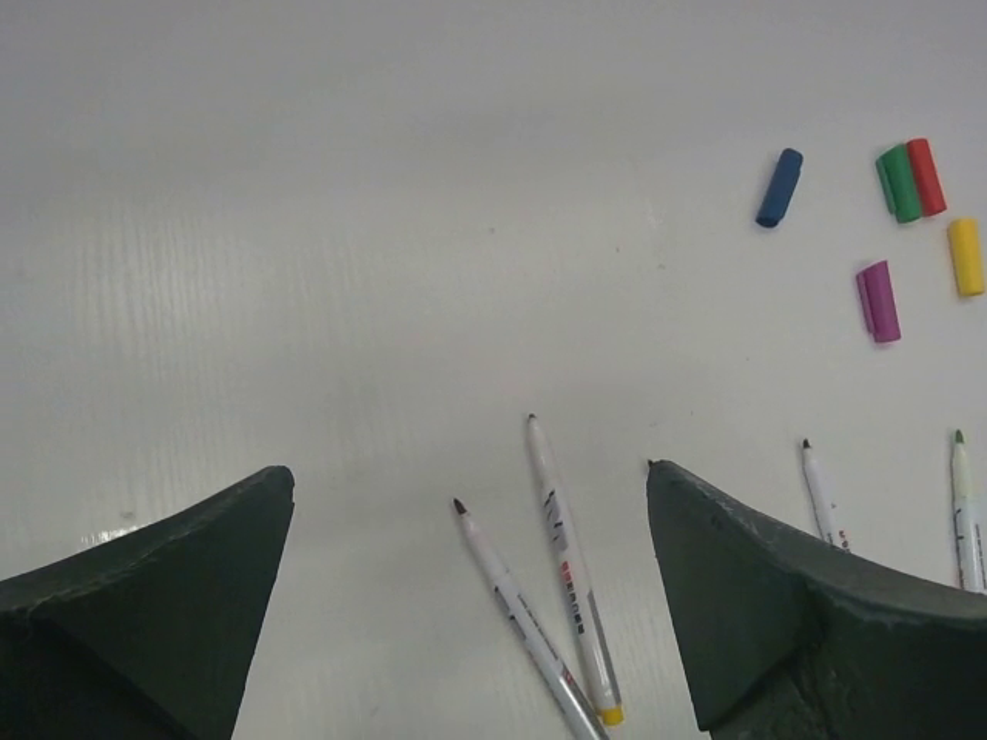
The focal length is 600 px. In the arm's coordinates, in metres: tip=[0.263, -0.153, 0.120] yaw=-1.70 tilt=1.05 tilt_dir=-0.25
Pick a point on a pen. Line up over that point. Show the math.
Pen: at (580, 605)
Spot straight below the gripper: (427, 485)
Gap right in the picture: about 0.063 m
Gap up in the picture: about -0.048 m
Picture right, in the arm's axes = (cos(yaw), sin(yaw)) = (cos(-1.70), sin(-1.70)) = (-0.129, -0.992)
Picture up, in the arm's axes = (-sin(yaw), cos(yaw)) = (0.992, -0.129)
Move = gap right * picture right + gap up * picture up = 0.063 * (-0.129, -0.992) + (-0.048) * (0.992, -0.129) = (-0.056, -0.056) m
Goal = tip + move = (0.263, -0.153) + (-0.056, -0.056) = (0.207, -0.209) m
Distance to move = sqrt((-0.056)^2 + (-0.056)^2) = 0.079 m
Already lined up (within 0.02 m)? 0.079 >= 0.02, so no
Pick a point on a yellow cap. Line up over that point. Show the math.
Yellow cap: at (611, 717)
Spot straight below the gripper: (427, 485)
Gap right in the picture: about 0.076 m
Gap up in the picture: about -0.093 m
Picture right, in the arm's axes = (cos(yaw), sin(yaw)) = (cos(-1.70), sin(-1.70)) = (-0.129, -0.992)
Picture up, in the arm's axes = (-sin(yaw), cos(yaw)) = (0.992, -0.129)
Move = gap right * picture right + gap up * picture up = 0.076 * (-0.129, -0.992) + (-0.093) * (0.992, -0.129) = (-0.102, -0.063) m
Goal = tip + move = (0.263, -0.153) + (-0.102, -0.063) = (0.161, -0.216) m
Distance to move = sqrt((-0.102)^2 + (-0.063)^2) = 0.120 m
Already lined up (within 0.02 m)? 0.120 >= 0.02, so no
